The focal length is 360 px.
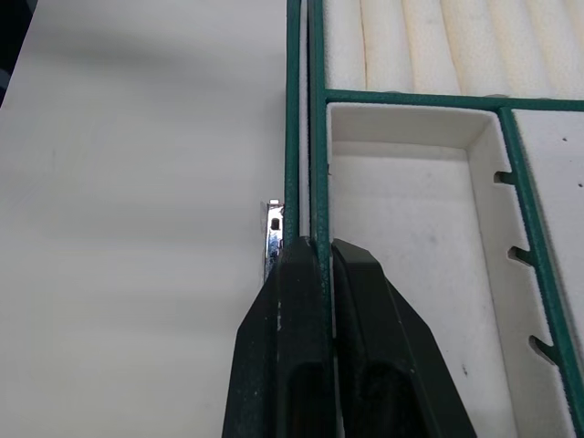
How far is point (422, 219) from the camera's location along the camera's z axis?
0.119m

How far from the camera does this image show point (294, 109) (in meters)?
0.114

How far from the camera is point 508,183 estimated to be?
0.110 metres

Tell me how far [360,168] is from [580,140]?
6.9 cm

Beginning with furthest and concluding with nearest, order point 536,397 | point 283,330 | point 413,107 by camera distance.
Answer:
1. point 413,107
2. point 536,397
3. point 283,330

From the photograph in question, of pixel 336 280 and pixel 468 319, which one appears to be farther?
pixel 468 319

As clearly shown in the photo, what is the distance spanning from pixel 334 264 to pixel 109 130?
0.169 metres

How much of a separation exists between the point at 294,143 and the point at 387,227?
40 mm

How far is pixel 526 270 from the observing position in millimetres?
97

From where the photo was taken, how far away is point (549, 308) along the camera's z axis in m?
0.089

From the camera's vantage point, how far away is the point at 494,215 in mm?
114

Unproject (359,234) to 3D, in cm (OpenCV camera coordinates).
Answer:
(2.2, 0.5, 11.2)

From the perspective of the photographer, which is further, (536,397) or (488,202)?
(488,202)

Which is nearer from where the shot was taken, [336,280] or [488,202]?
[336,280]

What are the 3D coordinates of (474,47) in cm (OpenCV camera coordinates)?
(6.7, -6.2, 12.8)

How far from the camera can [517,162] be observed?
10.8 cm

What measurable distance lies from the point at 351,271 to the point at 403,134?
6.9cm

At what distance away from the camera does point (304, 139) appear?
109 mm

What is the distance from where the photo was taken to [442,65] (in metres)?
0.126

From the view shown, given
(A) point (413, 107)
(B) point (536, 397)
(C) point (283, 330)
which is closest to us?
(C) point (283, 330)

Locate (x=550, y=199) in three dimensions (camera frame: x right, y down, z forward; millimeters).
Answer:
(76, -5, 103)

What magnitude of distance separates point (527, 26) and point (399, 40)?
52 millimetres

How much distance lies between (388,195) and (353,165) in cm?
1.5
